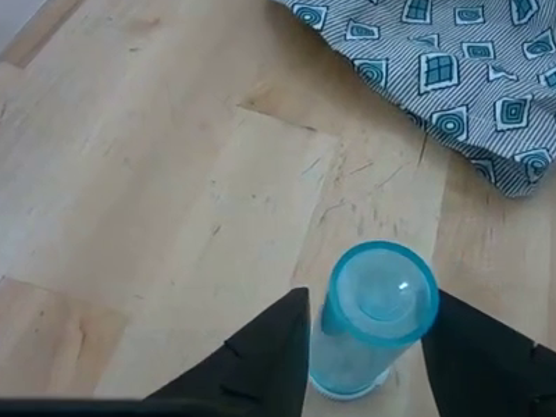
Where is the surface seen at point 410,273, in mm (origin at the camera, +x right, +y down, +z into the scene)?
(26, 13, 86)

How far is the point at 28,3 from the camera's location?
8.49 inches

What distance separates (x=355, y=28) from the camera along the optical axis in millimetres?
197

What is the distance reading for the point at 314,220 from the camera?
16.3cm

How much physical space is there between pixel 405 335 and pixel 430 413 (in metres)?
0.065

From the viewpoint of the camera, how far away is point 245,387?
0.061 meters

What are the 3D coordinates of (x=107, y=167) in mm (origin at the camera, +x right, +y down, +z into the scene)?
(-61, -15, 172)

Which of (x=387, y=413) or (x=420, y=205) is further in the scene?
(x=420, y=205)

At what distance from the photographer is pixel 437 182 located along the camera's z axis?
0.173m

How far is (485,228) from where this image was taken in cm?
16.2

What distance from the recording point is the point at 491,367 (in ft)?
0.215

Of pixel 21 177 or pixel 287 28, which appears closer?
pixel 21 177

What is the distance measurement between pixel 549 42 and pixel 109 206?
0.208m

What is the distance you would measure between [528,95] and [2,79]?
211 millimetres

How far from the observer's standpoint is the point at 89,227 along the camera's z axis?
16.0 cm

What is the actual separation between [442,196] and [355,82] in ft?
0.216

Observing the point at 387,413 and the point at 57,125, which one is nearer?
the point at 387,413

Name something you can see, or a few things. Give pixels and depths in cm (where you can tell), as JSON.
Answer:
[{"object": "grey dotted cloth", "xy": [489, 54]}, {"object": "small light blue tube", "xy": [369, 317], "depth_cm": 8.4}]
